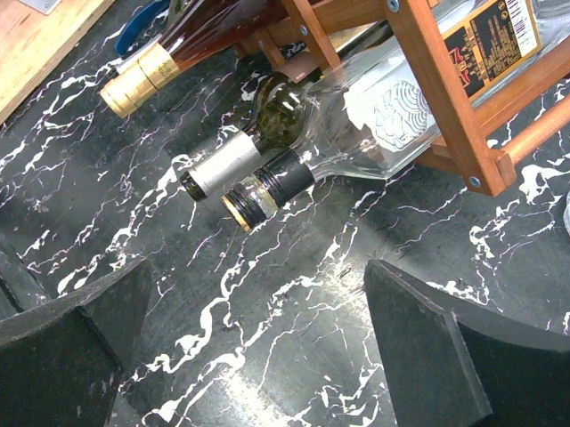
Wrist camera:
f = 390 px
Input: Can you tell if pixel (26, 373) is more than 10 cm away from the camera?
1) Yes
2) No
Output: 2
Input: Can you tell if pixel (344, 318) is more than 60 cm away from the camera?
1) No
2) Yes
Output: 1
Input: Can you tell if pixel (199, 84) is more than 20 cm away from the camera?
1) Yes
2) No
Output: 1
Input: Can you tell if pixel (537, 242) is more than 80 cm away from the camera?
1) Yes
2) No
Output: 2
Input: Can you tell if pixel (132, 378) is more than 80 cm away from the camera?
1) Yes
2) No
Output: 2
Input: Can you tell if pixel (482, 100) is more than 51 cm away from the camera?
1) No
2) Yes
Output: 1
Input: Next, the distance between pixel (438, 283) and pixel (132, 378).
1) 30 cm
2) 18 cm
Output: 1
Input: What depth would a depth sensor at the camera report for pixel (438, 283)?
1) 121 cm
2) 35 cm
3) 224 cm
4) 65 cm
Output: 2
